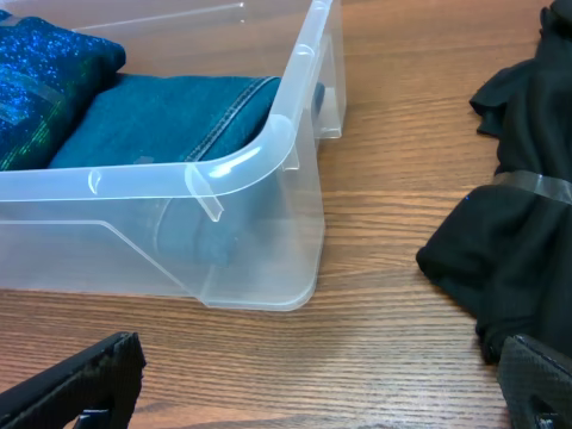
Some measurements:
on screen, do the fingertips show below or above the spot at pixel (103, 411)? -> above
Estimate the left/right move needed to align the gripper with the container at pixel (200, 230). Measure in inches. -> 2.1 left
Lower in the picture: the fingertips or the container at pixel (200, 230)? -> the fingertips
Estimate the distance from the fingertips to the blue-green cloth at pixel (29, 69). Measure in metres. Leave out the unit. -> 0.332
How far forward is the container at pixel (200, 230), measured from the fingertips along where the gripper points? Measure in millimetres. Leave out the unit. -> 82
